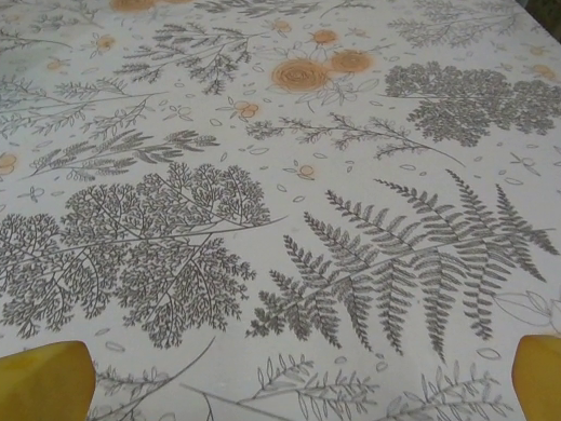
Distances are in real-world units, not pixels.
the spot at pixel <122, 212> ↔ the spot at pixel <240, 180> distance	6.5 centimeters
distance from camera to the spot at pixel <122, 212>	22.6 centimeters
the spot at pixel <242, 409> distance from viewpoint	16.5 centimeters
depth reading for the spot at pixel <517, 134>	25.9 centimeters
